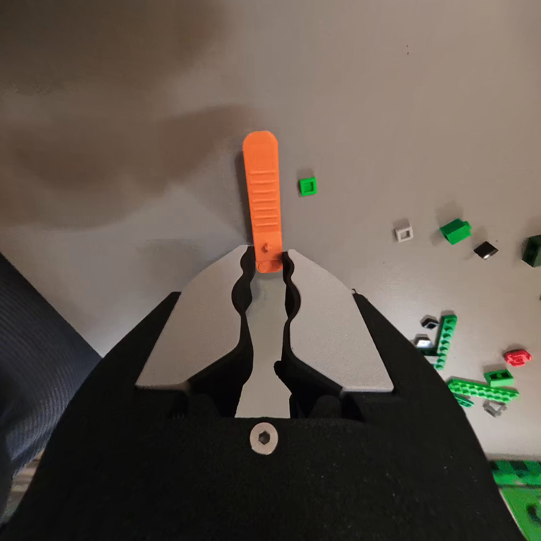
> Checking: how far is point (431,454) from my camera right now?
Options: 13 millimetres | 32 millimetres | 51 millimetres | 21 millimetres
51 millimetres
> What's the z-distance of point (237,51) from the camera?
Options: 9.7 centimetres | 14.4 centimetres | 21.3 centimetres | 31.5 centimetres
9.7 centimetres
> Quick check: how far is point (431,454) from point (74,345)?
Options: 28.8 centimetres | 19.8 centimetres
28.8 centimetres
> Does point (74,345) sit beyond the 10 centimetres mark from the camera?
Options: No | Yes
Yes
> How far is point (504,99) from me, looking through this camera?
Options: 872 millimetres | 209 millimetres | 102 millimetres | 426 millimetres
102 millimetres
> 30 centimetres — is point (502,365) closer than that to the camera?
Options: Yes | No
Yes
